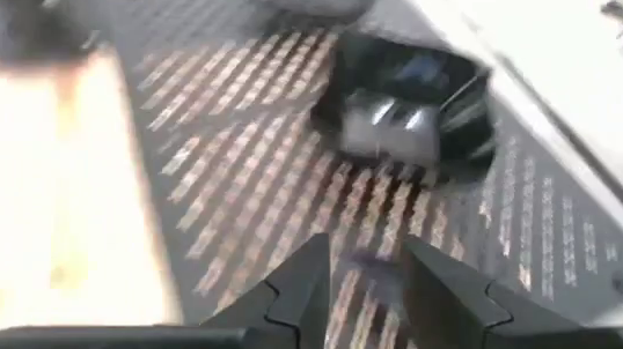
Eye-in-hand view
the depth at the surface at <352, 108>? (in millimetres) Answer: Its depth is about 224 mm.
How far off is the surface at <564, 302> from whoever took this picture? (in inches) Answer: I'd estimate 6.8 in.
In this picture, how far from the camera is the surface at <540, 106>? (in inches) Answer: Approximately 73.4 in.
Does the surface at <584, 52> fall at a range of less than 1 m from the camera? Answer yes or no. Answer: No
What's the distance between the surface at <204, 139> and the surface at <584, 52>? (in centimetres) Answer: Around 273.4 cm.
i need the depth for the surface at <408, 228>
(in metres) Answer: Estimated at 0.189 m.
